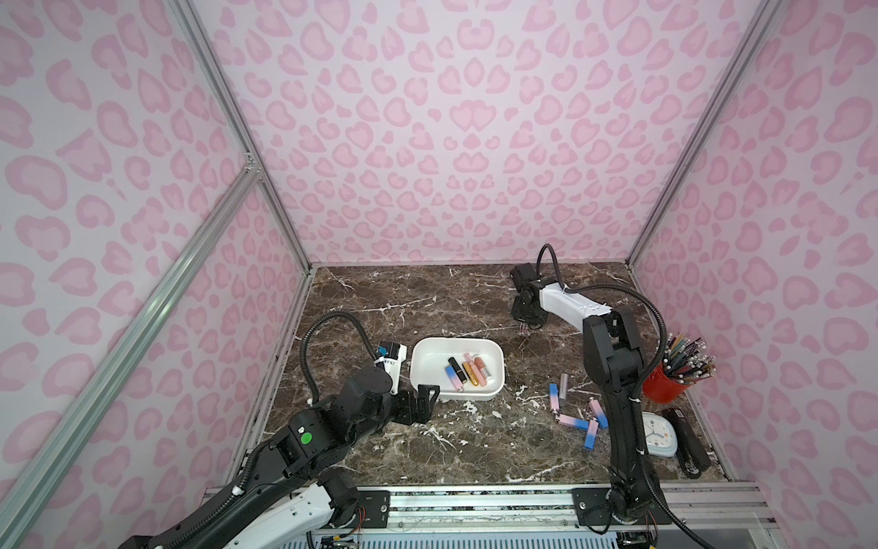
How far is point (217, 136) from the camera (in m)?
0.83
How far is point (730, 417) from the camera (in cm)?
86.0
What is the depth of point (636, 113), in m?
0.89
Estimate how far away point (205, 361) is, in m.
0.79
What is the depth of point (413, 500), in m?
0.77
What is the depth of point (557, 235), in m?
1.20
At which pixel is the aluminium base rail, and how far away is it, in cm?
(703, 506), 76.2 cm
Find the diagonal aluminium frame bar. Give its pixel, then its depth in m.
(184, 266), 0.688 m
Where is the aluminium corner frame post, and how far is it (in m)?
(237, 116), 0.850 m
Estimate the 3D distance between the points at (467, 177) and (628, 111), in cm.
45.1
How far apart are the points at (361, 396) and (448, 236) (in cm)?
79.1
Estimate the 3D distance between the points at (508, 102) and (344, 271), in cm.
76.3
